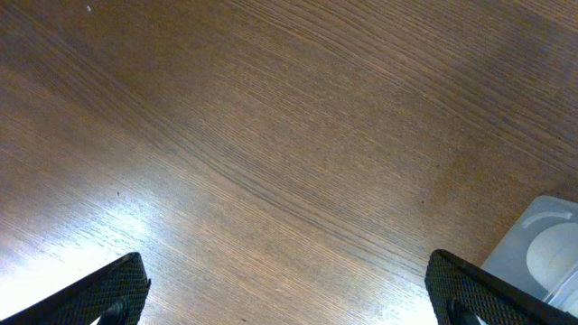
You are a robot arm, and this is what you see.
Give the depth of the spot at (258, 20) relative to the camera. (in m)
0.287 m

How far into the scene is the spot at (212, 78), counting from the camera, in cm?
30.3 cm

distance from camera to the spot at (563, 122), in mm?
262 mm

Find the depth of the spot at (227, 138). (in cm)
31.1 cm

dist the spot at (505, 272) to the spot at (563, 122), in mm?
151 mm

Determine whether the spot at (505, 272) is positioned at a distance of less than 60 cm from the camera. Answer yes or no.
Yes

